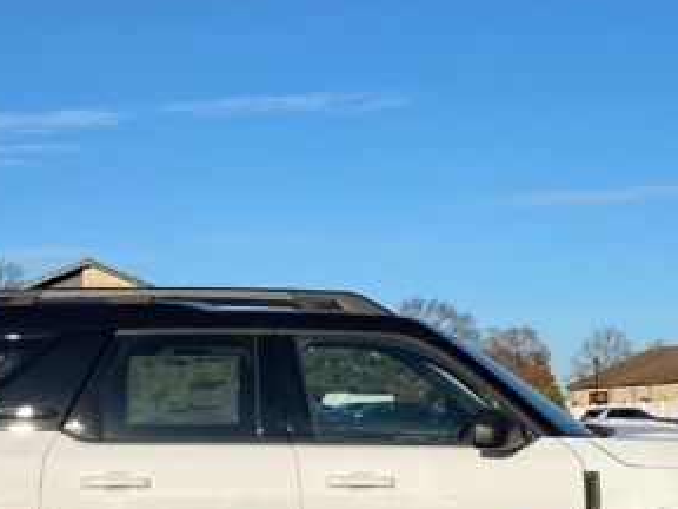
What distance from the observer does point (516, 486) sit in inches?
212

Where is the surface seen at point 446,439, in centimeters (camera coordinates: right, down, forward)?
(46, 80, 550)

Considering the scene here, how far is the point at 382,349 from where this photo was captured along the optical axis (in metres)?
5.70

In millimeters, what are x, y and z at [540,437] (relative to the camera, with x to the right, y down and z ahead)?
(876, 795, 5518)

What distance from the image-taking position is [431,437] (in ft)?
18.1

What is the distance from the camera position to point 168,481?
210 inches

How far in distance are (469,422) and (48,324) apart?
6.25 ft

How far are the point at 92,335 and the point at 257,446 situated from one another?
2.92 feet

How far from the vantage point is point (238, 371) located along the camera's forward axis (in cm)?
562

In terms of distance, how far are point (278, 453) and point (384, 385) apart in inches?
22.9

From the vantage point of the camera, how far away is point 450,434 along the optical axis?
5531 mm

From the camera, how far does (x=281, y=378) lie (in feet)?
18.4

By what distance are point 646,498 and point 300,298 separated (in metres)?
1.90

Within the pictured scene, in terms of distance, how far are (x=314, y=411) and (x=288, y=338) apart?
359 millimetres

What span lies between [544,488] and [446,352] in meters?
0.76

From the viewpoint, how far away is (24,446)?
5402mm

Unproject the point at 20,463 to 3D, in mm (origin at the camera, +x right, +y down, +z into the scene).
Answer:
(-1347, 880, 5350)

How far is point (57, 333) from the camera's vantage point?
18.4 ft
